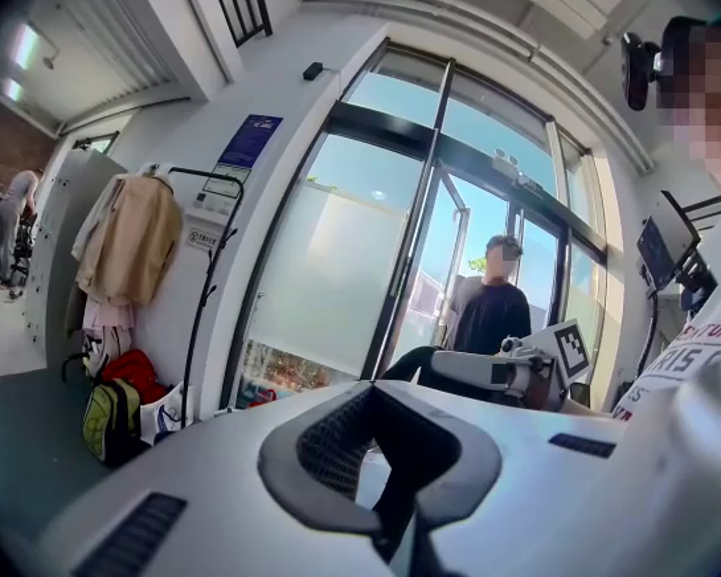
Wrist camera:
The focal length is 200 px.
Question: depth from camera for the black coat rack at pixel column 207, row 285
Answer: roughly 0.830 m

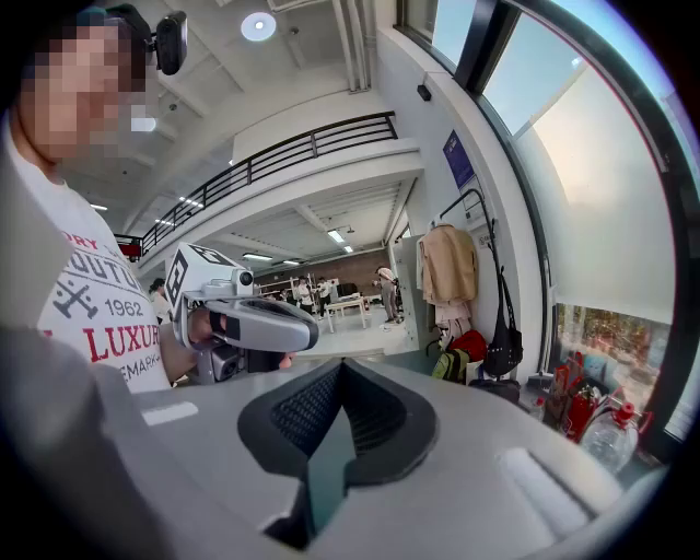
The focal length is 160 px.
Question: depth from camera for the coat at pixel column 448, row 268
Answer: roughly 1.429 m

